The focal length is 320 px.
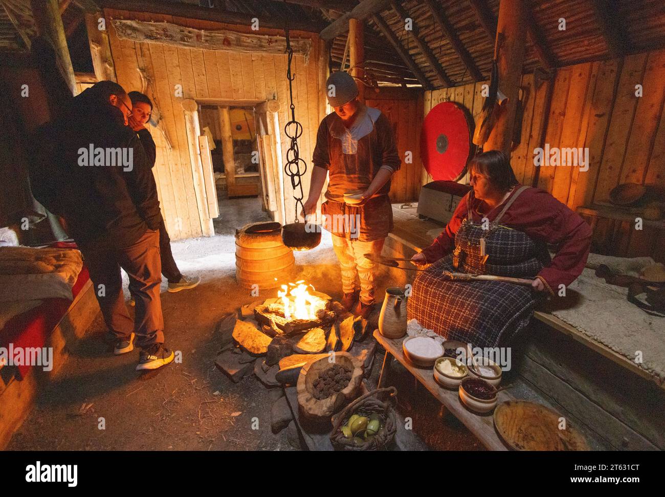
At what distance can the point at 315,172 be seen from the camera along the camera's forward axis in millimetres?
3891

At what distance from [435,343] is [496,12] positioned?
5.60 meters

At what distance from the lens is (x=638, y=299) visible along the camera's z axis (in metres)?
2.83

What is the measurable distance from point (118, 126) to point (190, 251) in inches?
173

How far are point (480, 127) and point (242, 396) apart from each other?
394 cm

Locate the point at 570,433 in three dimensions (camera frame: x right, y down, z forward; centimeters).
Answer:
(130, 101, 173)

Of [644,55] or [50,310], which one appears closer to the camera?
[50,310]

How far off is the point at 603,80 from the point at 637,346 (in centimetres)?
436

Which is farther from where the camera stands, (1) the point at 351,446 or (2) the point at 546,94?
(2) the point at 546,94

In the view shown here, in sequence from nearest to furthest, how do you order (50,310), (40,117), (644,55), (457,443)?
1. (457,443)
2. (50,310)
3. (644,55)
4. (40,117)

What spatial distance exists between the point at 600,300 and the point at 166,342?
15.2ft

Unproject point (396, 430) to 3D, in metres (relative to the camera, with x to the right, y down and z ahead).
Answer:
(0.44, 1.26, 2.20)

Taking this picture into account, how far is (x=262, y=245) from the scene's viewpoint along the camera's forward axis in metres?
4.71

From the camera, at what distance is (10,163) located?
5309mm

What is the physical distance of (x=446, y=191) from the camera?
19.0 feet

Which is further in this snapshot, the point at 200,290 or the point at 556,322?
the point at 200,290

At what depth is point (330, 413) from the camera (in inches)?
91.2

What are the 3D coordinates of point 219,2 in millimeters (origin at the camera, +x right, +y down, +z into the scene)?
(-2723, -5927, 7672)

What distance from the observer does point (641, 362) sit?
6.90 ft

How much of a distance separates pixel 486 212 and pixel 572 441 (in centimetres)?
184

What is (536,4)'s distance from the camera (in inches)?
183

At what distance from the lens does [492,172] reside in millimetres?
2658

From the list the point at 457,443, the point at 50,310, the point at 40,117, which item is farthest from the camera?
the point at 40,117
